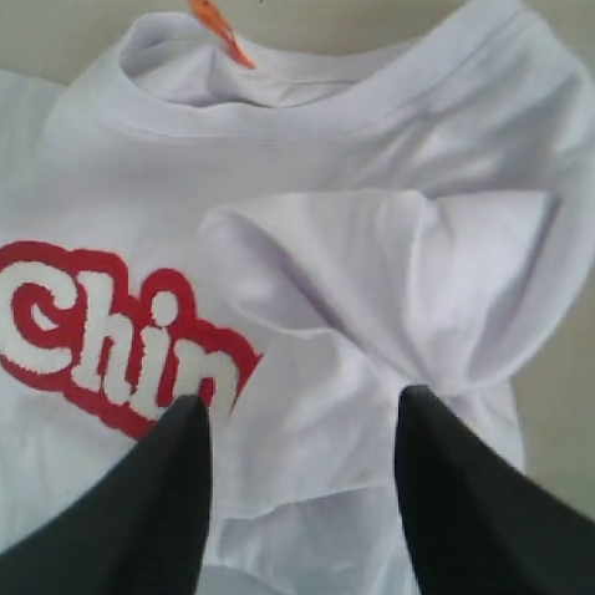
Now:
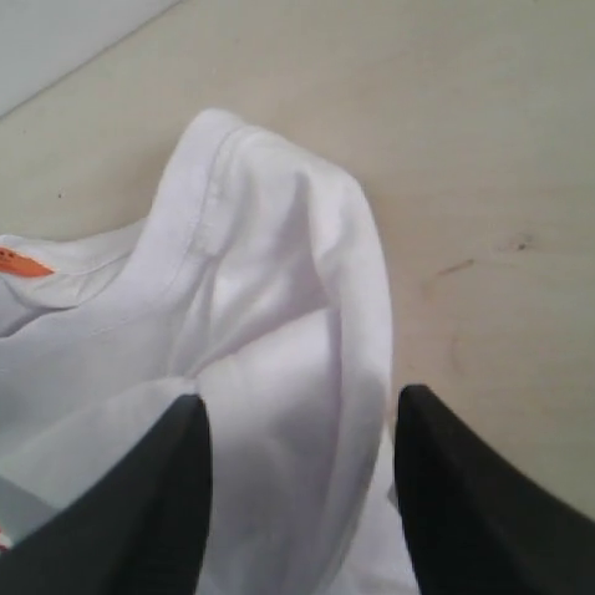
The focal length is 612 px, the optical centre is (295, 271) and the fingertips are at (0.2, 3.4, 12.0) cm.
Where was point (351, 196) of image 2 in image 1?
out of view
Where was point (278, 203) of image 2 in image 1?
[537, 89]
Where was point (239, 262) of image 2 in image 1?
[462, 126]
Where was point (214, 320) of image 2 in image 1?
[409, 168]
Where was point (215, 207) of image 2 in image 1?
[470, 71]
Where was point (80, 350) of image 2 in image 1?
[265, 146]
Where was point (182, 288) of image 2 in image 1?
[380, 130]
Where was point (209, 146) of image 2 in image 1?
[501, 15]
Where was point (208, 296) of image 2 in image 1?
[409, 146]
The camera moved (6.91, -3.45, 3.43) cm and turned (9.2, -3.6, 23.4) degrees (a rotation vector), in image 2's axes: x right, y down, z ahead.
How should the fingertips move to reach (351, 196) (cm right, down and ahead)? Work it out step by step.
Match in image 1: out of view, so can't triangulate
Estimated depth: about 15.1 cm
Right of the camera = (x - centre x) * depth / focal length = (351 - 295) * 15.1 / 612 = 1.4 cm
Down from the camera = (y - centre y) * depth / focal length = (196 - 271) * 15.1 / 612 = -1.9 cm
Offset = (right, down, depth) - fingertips = (1.4, -1.9, 15.1) - (0.2, 3.4, 12.0) = (1.2, -5.3, 3.1) cm
Between the fingers? no
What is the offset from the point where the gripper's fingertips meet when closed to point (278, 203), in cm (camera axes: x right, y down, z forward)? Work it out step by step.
Match in image 1: (537, 89)
Lens distortion: small
Without the rotation = (537, 89) rotated by (-9.2, 3.6, -23.4) degrees = (498, 101)
Disparity in x = 498 - 278 = 220 px
Pixels from centre = 498 - 295 = 203 px
Depth = (focal length * move right - pixels from centre * move ahead) / disparity = (612 * 6.91 - 203 * 3.43) / 220 = (4228.92 - 696.29) / 220 = 3532.63 / 220 = 16.1 cm
Right of the camera = (x - centre x) * depth / focal length = (278 - 295) * 16.1 / 612 = -0.4 cm
Down from the camera = (y - centre y) * depth / focal length = (203 - 271) * 16.1 / 612 = -1.8 cm
Offset = (right, down, depth) - fingertips = (-0.4, -1.8, 16.1) - (0.2, 3.4, 12.0) = (-0.6, -5.2, 4.1) cm
Between the fingers? no
